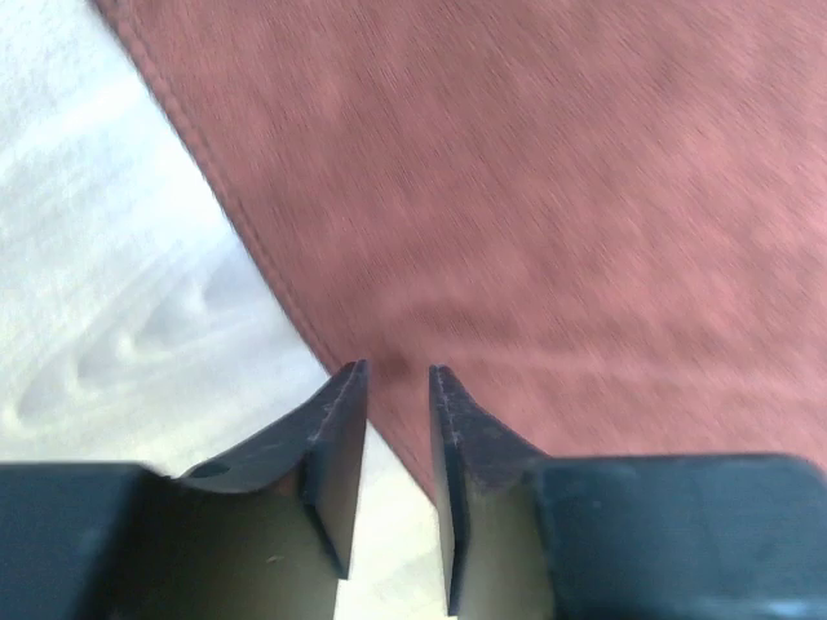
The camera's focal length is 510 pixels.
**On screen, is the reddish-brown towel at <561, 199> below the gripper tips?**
No.

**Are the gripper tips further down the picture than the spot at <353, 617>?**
No.

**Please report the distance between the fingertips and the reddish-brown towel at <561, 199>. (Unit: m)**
That's about 0.070 m.

